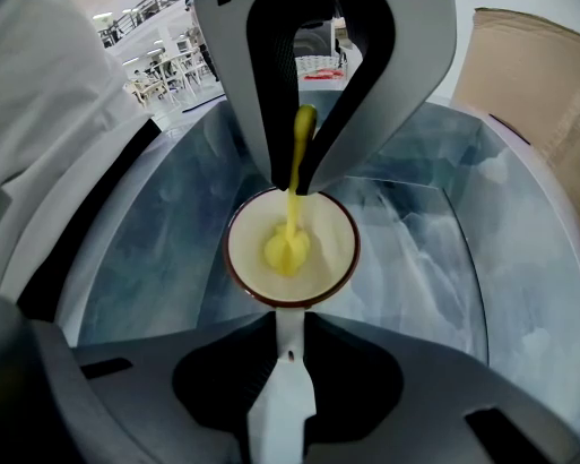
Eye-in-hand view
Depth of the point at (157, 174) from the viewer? approx. 107 mm
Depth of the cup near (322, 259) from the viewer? approx. 107 mm
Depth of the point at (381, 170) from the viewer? approx. 232 mm
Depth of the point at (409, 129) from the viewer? approx. 169 mm
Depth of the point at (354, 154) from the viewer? approx. 62 mm
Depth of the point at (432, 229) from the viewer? approx. 197 mm
